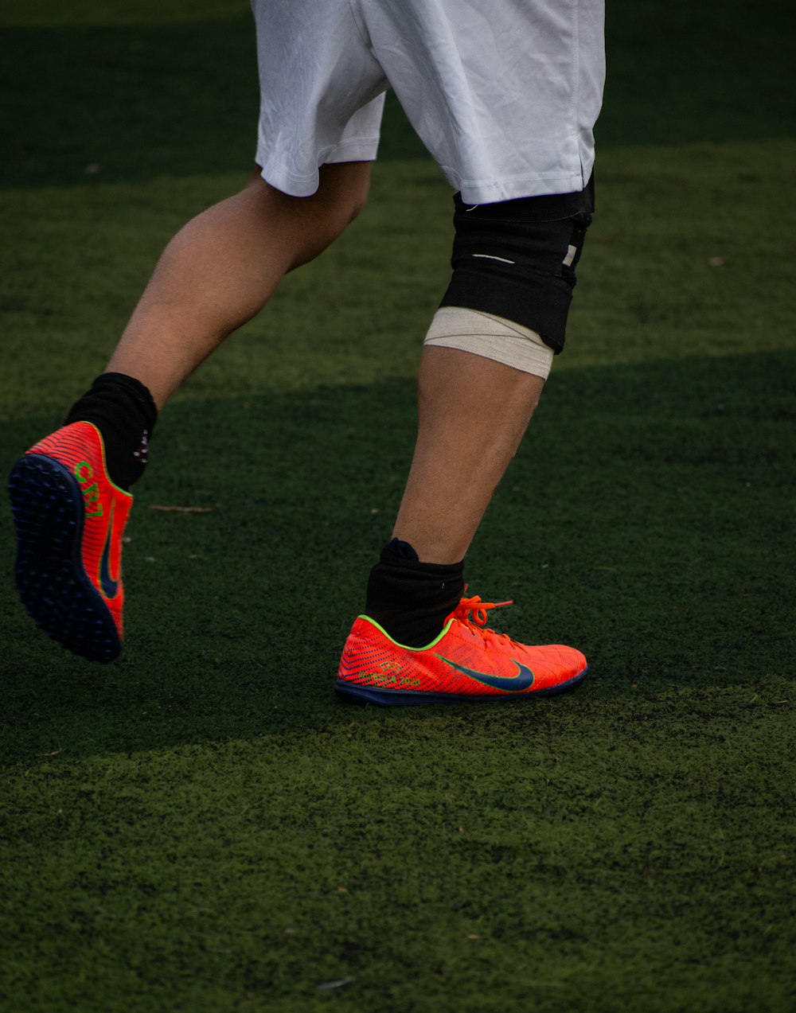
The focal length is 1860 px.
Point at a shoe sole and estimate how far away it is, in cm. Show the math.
Pixel: (438, 698)
Endpoints: (338, 696), (583, 678)
Size in the image = √((583 − 338)² + (696 − 678)²) = 246 px
Actual size ≈ 28.1 cm
Distance from the camera = focal length × actual size / size in the image = 1860 × 28.1 / 246 = 212.5 cm
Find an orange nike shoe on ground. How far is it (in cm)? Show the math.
Pixel: (453, 664)
Endpoints: (341, 664), (584, 664)
Size in the image = 584 − 341 = 243 px
Actual size ≈ 28.0 cm
Distance from the camera = focal length × actual size / size in the image = 1860 × 28.0 / 243 = 214.3 cm
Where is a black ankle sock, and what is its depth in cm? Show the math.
Pixel: (119, 422)
Endpoints: (105, 373), (134, 481)
Size in the image = √((134 − 105)² + (481 − 373)²) = 112 px
Actual size ≈ 12.4 cm
Distance from the camera = focal length × actual size / size in the image = 1860 × 12.4 / 112 = 205.9 cm
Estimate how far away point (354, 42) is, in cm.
205.6
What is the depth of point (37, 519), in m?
1.962
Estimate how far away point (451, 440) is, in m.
2.098
